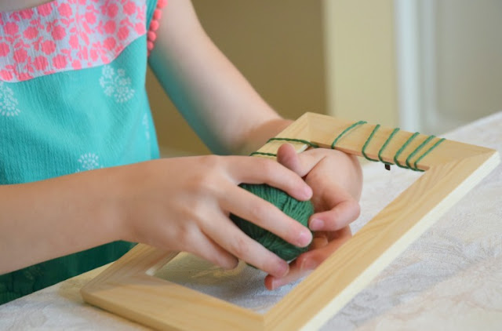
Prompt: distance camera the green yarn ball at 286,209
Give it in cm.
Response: The depth is 70.1 cm.

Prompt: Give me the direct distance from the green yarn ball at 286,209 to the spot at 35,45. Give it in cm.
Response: Roughly 33.4 cm.

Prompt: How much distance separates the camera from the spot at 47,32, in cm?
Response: I'd estimate 93.2 cm.

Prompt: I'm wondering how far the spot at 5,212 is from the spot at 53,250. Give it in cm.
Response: I'd say 4.2 cm.

